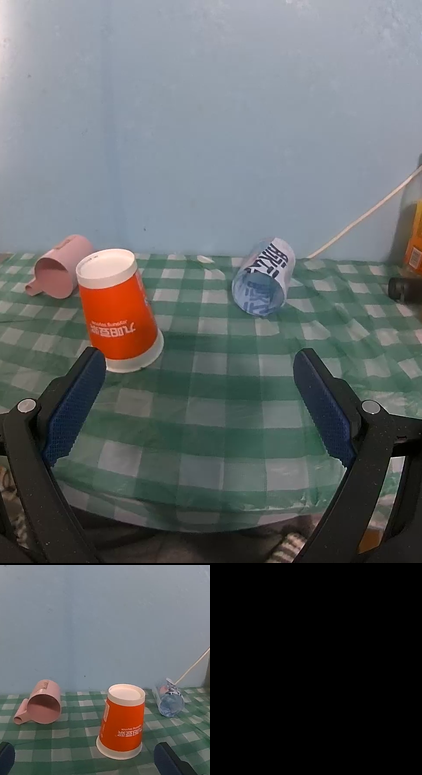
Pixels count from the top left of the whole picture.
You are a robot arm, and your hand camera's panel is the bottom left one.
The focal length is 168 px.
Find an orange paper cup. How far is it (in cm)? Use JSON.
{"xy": [122, 723], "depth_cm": 24.7}
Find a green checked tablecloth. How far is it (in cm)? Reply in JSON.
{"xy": [57, 769], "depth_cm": 25.0}
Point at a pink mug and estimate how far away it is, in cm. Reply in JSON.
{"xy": [43, 702], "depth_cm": 36.6}
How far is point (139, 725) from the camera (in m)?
0.254
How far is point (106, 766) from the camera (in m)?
0.256
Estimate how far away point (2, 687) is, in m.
0.479
